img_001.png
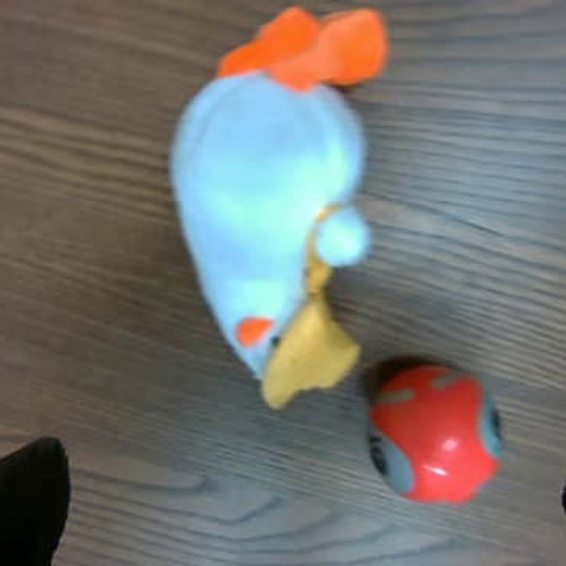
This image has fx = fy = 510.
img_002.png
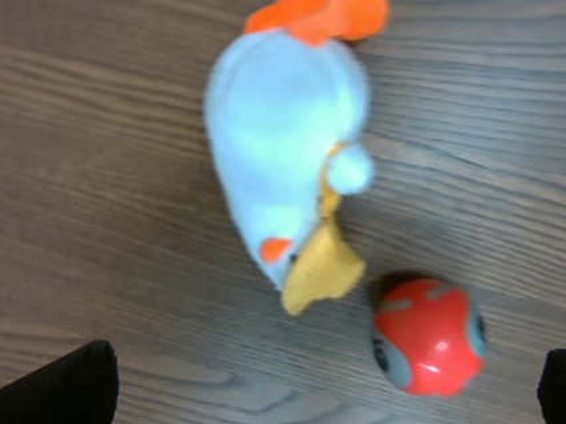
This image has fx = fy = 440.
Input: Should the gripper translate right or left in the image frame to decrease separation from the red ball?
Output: Right
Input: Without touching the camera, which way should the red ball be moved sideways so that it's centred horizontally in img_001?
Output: Left
